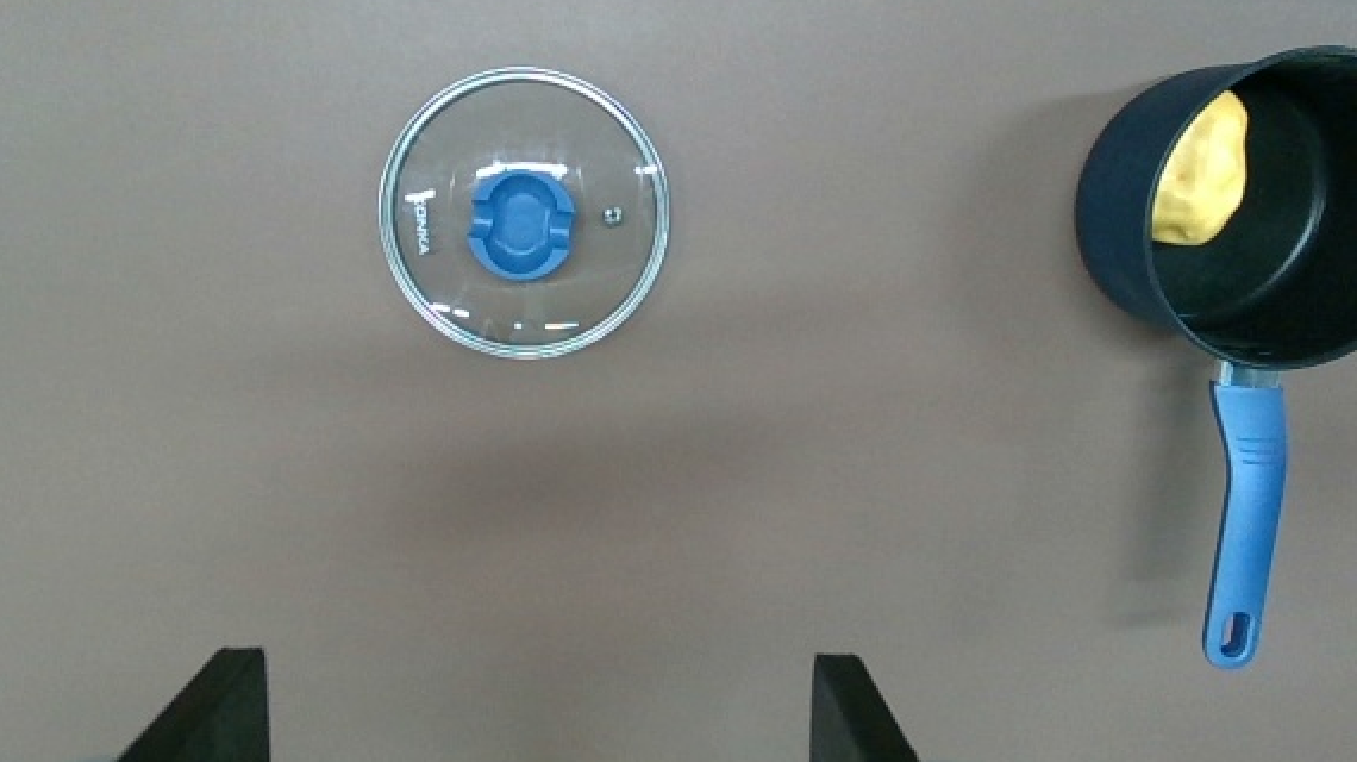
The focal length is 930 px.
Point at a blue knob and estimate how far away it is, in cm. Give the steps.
Position in the image: (524, 210)
Opposite edges: (514, 280), (527, 171)
Apparent size = √((527 − 514)² + (280 − 171)²) = 110 px
Actual size ≈ 5.9 cm
Depth = focal length × actual size ÷ apparent size = 930 × 5.9 ÷ 110 = 49.9 cm
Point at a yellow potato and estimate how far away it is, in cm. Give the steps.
Position in the image: (1201, 191)
Opposite edges: (1179, 244), (1237, 99)
Apparent size = √((1237 − 1179)² + (244 − 99)²) = 156 px
Actual size ≈ 8.6 cm
Depth = focal length × actual size ÷ apparent size = 930 × 8.6 ÷ 156 = 51.3 cm
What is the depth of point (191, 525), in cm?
58.3
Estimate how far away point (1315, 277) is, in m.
0.545
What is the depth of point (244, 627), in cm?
59.8
